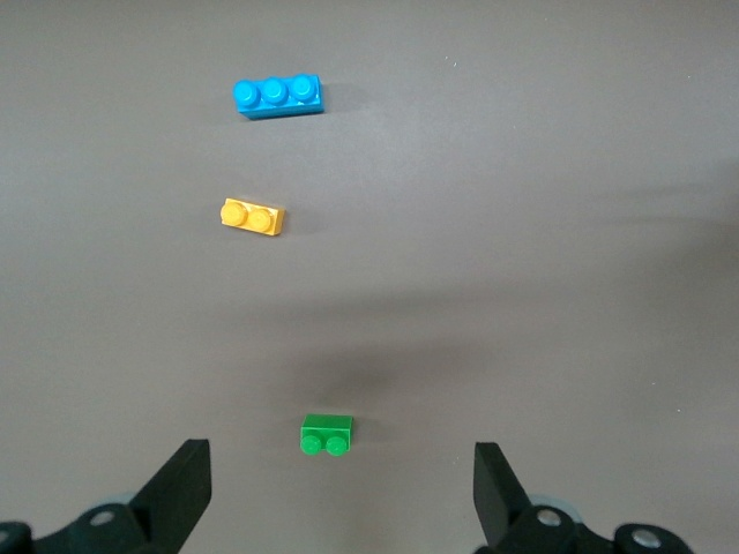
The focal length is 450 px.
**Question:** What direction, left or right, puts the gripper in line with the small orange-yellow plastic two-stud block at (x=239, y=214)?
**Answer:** Left

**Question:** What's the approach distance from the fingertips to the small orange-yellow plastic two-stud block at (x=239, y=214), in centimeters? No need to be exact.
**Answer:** 35 cm

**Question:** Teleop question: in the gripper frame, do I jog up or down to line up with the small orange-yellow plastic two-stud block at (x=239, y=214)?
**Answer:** Up

